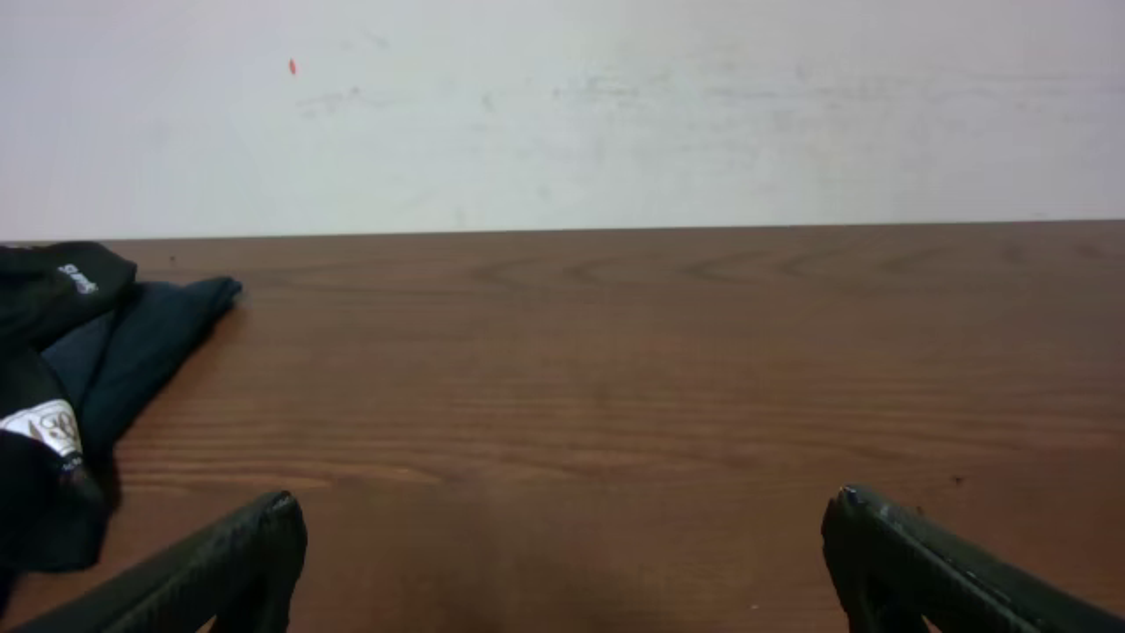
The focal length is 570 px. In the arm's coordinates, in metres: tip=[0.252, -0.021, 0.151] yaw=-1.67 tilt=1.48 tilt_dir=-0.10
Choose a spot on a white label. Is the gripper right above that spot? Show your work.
White label: pixel (44, 422)
Spot straight below the gripper: below the picture
Error right in the picture ≈ -0.272 m
Error up in the picture ≈ 0.160 m
Picture right, in the arm's axes = (cos(yaw), sin(yaw)) = (cos(-1.67), sin(-1.67)) = (-0.099, -0.995)
Picture up, in the arm's axes = (-sin(yaw), cos(yaw)) = (0.995, -0.099)
Move = error right × picture right + error up × picture up = -0.272 × (-0.099, -0.995) + 0.160 × (0.995, -0.099) = (0.186, 0.255) m
New position = tip + move = (0.252, -0.021) + (0.186, 0.255) = (0.438, 0.234) m
Distance to move = √(0.186² + 0.255²) = 0.316 m
Lined up (within 0.02 m)? 0.316 ≥ 0.02, so no
